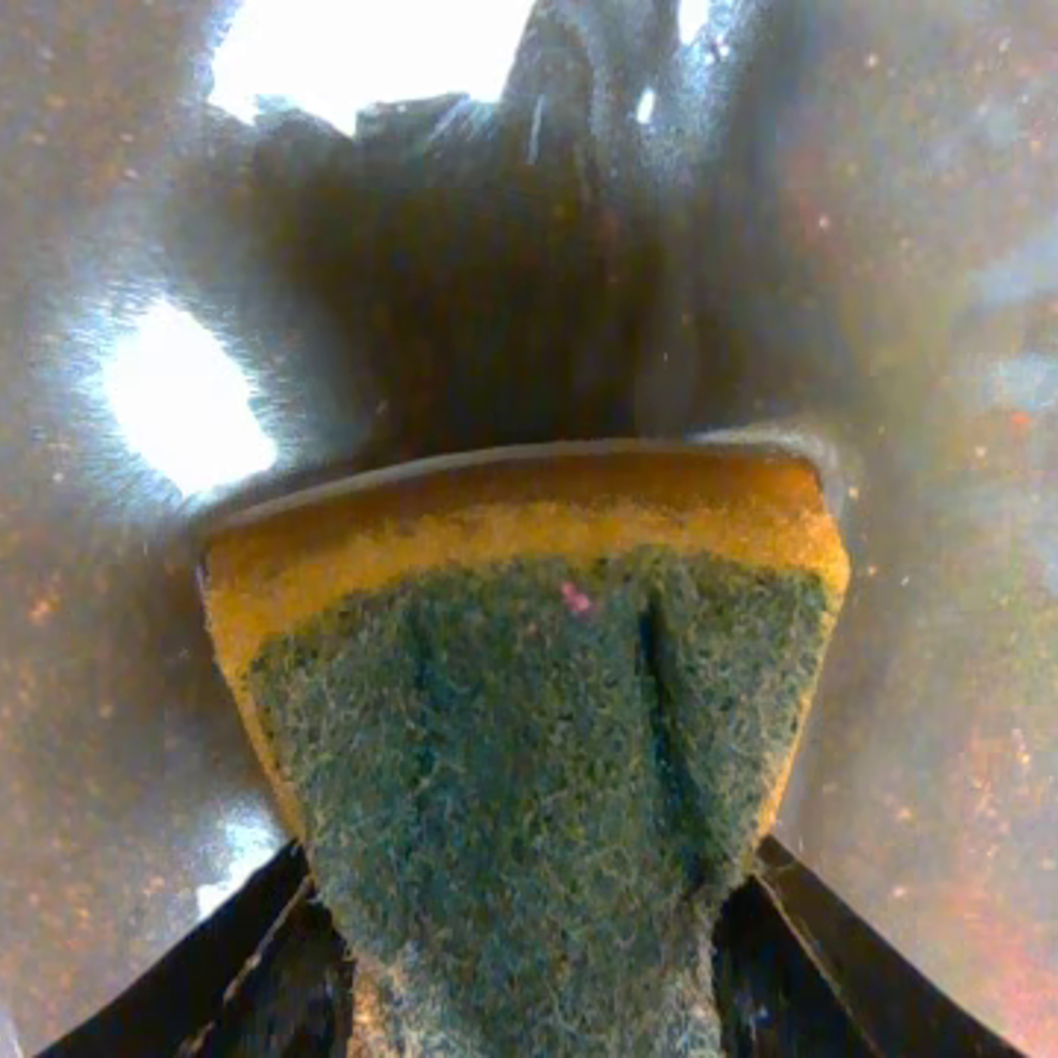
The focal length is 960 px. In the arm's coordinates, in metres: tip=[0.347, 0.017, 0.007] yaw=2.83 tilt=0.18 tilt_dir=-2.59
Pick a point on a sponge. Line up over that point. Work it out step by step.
Sponge: pixel (524, 633)
Spot straight below the gripper: (530, 875)
Error right in the image: about -0.002 m
Error up in the image: about 0.033 m
Image right, in the arm's axes = (cos(yaw), sin(yaw)) = (cos(2.83), sin(2.83)) = (-0.952, 0.307)
Image up, in the arm's axes = (-sin(yaw), cos(yaw)) = (-0.307, -0.952)
Move = error right * image right + error up * image up = -0.002 * (-0.952, 0.307) + 0.033 * (-0.307, -0.952) = (-0.008, -0.032) m
New position = tip + move = (0.347, 0.017) + (-0.008, -0.032) = (0.339, -0.015) m
Distance to move = sqrt((-0.008)^2 + (-0.032)^2) = 0.033 m
Lined up to begin with (within 0.02 m)? 0.033 >= 0.02, so no
